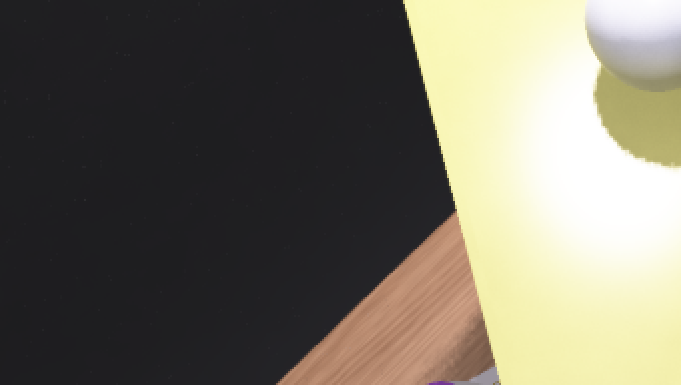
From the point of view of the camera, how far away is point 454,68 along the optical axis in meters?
0.49

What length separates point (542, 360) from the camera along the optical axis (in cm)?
42.3

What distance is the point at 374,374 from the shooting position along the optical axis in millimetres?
770

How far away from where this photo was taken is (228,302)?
4.371 ft
